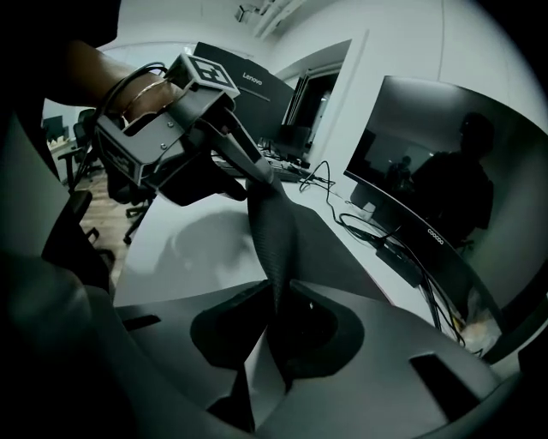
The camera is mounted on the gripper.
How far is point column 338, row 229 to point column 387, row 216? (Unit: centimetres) 21.0 centimetres
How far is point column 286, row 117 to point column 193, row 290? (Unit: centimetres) 175.1 centimetres
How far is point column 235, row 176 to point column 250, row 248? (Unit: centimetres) 26.0 centimetres
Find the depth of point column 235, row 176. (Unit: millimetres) 353 millimetres
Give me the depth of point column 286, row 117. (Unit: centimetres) 130.6 centimetres
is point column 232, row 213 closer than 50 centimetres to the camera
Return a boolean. true
